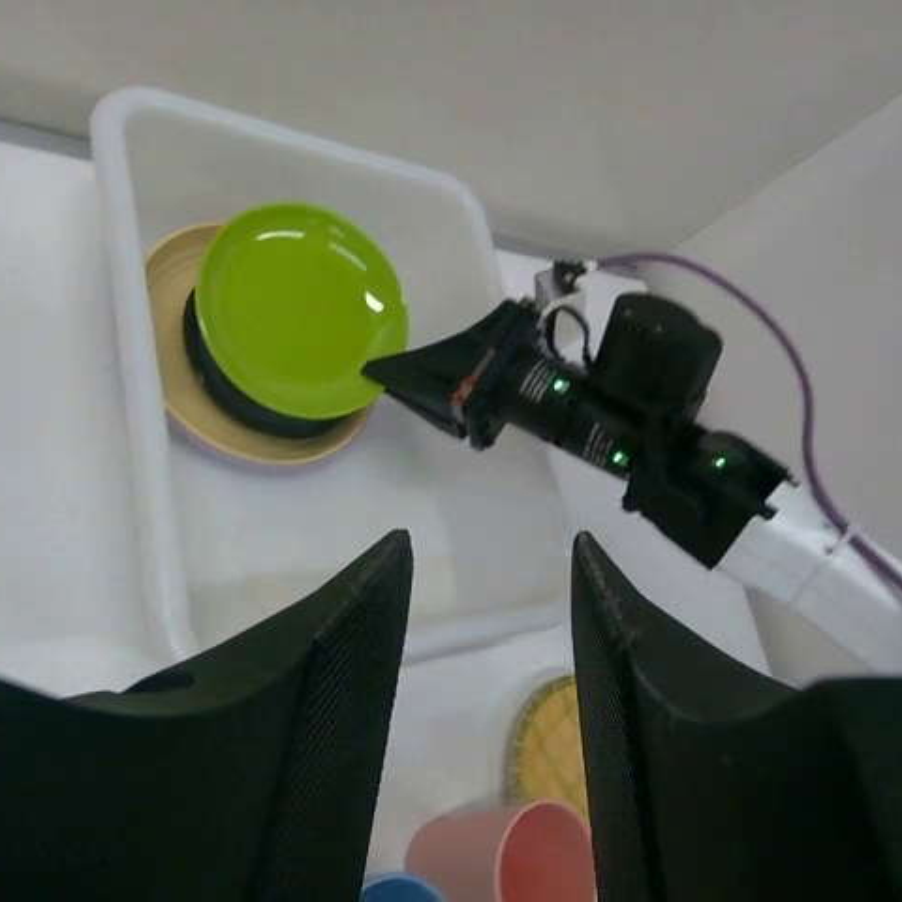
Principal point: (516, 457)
> Where does the pink-red cup lie, in centimeters, relative to the point between the gripper's closed fingertips? Use camera axes x right, y down, z forward.
(-1.9, 23.6, 31.1)
